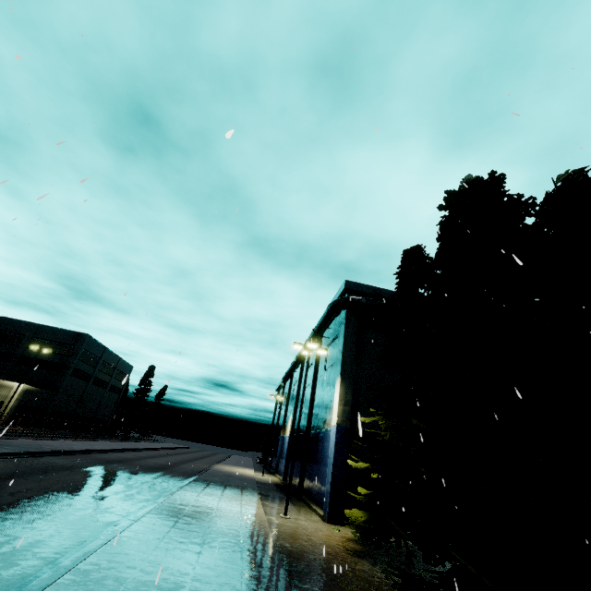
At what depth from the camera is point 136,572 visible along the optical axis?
684 centimetres

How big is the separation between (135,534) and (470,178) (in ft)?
63.9

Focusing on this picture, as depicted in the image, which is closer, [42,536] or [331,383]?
[42,536]

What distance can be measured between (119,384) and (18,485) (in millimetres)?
62552

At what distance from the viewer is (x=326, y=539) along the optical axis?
13.3 metres

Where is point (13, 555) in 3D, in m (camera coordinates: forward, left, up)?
(7.15, 6.82, -6.29)

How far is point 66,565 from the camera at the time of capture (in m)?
6.50

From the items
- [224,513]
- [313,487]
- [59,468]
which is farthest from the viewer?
[313,487]

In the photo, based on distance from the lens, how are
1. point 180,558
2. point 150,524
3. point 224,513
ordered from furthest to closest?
1. point 224,513
2. point 150,524
3. point 180,558

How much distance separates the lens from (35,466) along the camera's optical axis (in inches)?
707

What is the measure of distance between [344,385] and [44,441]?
100ft

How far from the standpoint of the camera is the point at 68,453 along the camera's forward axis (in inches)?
1004

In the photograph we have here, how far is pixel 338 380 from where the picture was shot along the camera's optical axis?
20.9m

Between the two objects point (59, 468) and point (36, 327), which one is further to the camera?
point (36, 327)

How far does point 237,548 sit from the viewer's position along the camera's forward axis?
966 centimetres

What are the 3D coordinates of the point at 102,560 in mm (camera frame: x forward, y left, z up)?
(7070, 4629, -6352)

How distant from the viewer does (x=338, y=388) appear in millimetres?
20484

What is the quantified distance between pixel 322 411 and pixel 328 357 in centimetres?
503

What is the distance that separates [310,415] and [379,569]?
59.9 feet

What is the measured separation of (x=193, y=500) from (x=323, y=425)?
455 inches

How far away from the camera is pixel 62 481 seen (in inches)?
611

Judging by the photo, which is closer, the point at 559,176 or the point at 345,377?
the point at 559,176

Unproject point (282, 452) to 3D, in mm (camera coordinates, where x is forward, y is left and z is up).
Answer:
(43531, 1973, -23058)
